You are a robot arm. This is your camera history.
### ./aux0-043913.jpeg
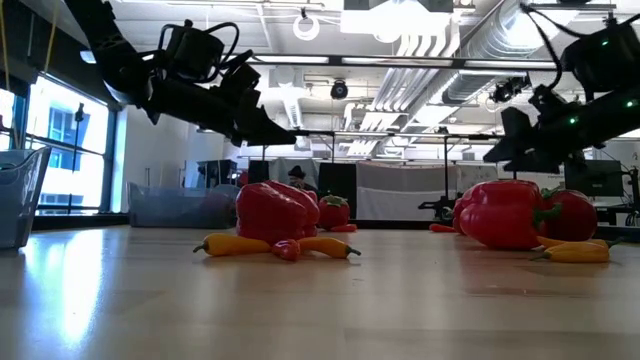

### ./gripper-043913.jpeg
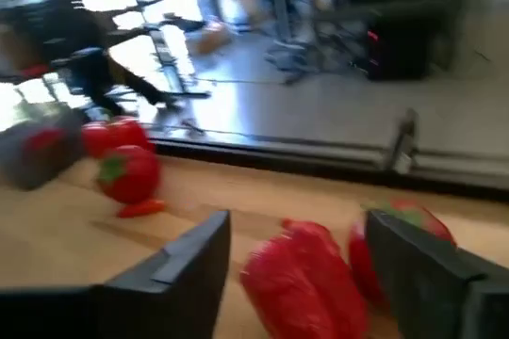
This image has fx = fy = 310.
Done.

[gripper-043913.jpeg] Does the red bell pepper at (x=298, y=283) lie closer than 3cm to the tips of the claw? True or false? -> False.
